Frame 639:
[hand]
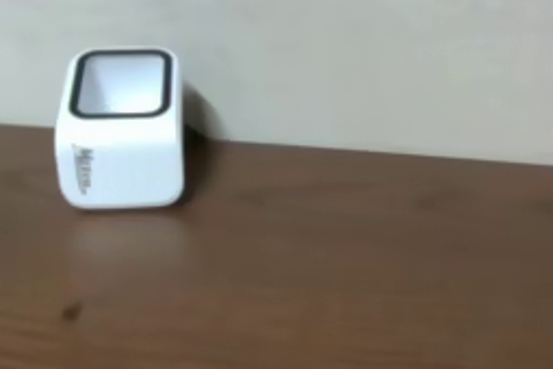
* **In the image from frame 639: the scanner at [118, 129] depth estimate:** 48.0 centimeters.
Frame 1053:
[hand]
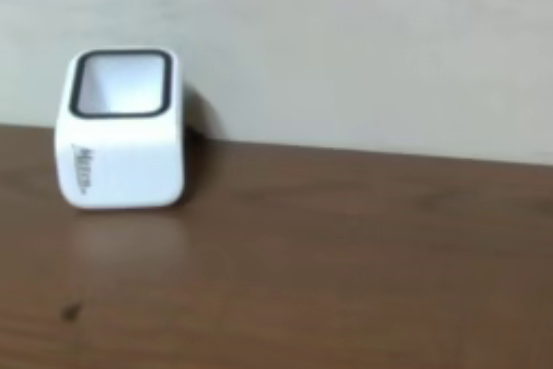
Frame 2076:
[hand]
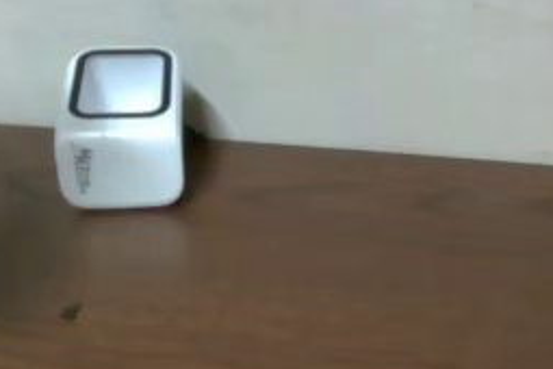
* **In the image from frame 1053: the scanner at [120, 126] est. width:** 8.6 centimeters.
